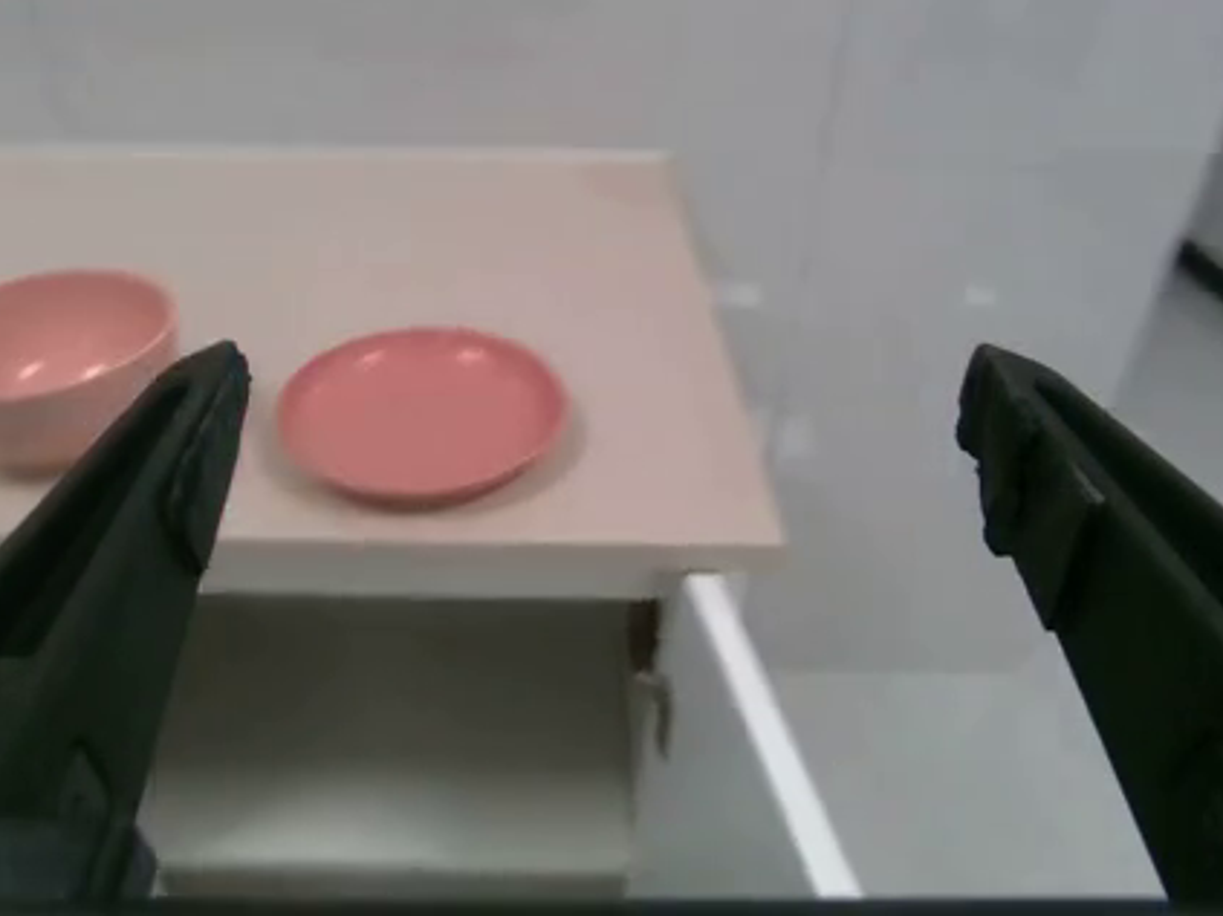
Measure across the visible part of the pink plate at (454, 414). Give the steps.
Actual size ≈ 16.7 cm
Endpoints: (279, 414), (565, 414)
Size in pixels = 565 - 279 = 286 px
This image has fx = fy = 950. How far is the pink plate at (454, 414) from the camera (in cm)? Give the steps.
Distance = focal length × actual size / size in pixels = 950 × 16.7 / 286 = 55.5 cm
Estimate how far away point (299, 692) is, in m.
0.835
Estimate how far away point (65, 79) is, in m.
0.958
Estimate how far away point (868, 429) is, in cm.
119.1
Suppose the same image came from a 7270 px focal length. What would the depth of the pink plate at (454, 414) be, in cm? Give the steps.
Distance = focal length × actual size / size in pixels = 7270 × 16.7 / 286 = 424.5 cm
